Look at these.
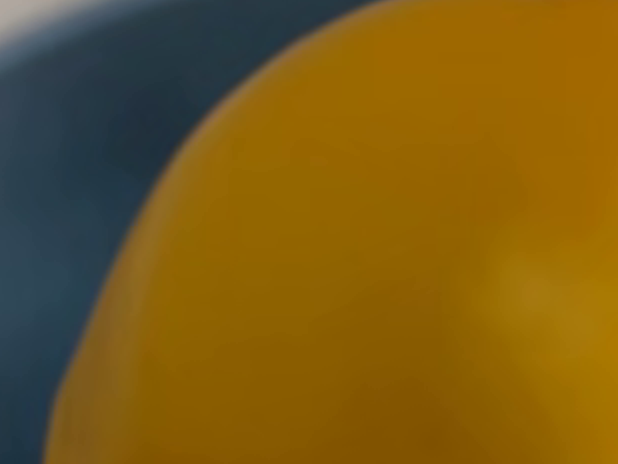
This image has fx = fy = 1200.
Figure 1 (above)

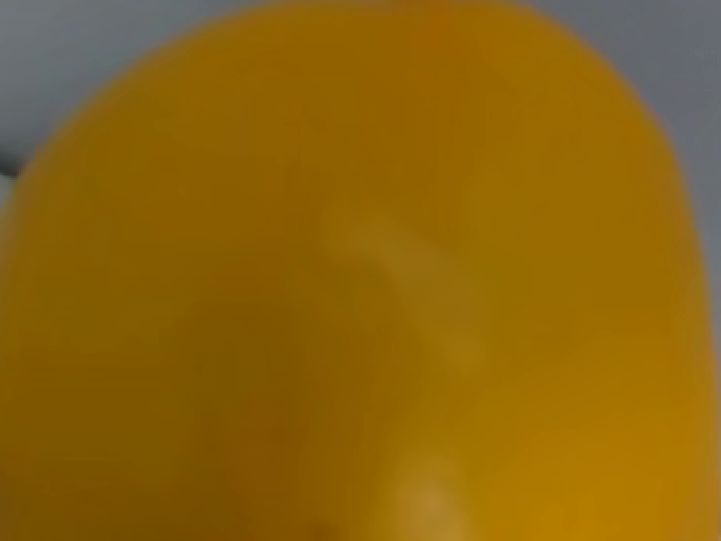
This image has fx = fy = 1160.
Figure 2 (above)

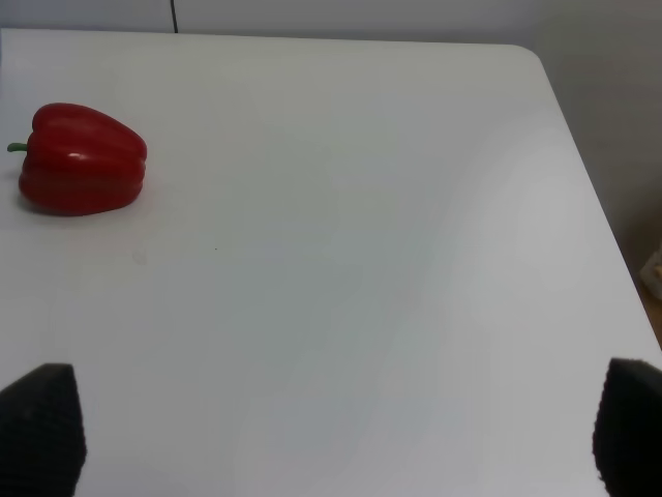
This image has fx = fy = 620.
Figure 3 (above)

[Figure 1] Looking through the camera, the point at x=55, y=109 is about 6 inches away.
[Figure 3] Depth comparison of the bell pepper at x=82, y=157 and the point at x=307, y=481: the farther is the bell pepper at x=82, y=157.
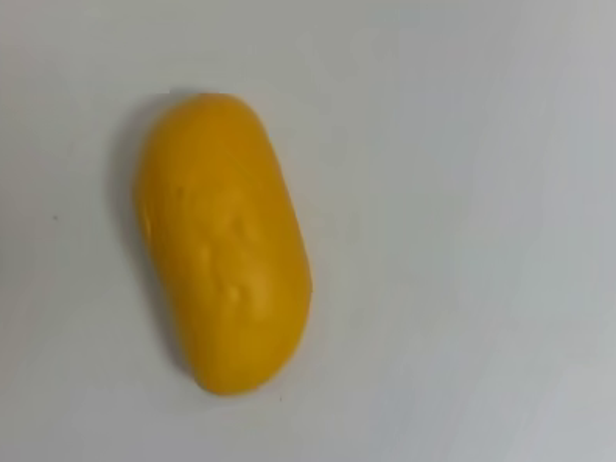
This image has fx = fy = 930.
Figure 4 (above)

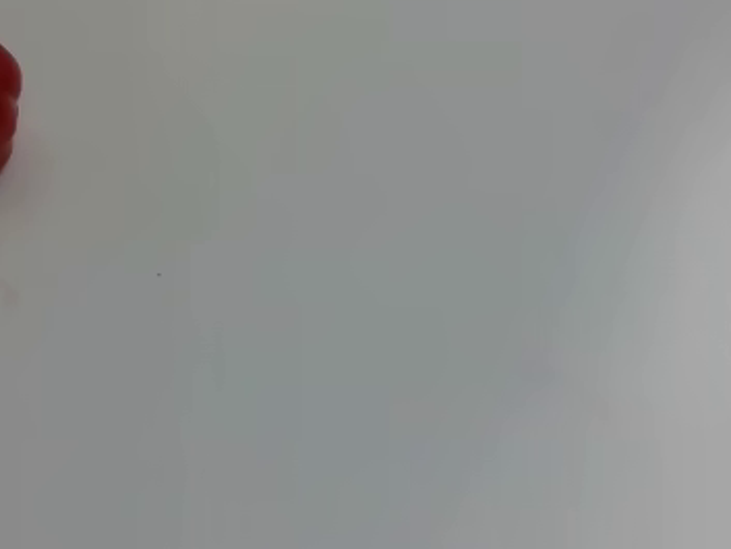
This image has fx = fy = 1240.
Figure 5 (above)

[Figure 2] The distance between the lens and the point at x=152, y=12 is 11 inches.
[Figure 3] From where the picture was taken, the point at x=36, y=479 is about 4 inches away.
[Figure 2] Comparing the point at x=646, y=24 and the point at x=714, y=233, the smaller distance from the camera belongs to the point at x=646, y=24.
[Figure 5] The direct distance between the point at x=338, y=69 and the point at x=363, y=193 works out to 3 inches.
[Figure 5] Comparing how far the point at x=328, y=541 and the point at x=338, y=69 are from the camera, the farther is the point at x=338, y=69.
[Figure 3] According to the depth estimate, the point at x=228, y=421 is 16 inches from the camera.
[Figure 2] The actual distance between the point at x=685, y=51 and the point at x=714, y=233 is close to 2 inches.
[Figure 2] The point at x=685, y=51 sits 8 inches from the camera.
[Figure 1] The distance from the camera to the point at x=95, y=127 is 6 inches.
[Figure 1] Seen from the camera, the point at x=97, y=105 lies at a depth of 6 inches.
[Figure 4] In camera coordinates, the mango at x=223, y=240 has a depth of 14 inches.
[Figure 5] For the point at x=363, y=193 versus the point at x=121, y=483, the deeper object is the point at x=363, y=193.
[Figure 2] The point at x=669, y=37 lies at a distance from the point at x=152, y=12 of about 5 inches.
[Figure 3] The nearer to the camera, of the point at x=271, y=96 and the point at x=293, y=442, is the point at x=293, y=442.
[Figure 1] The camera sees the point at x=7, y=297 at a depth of 7 inches.
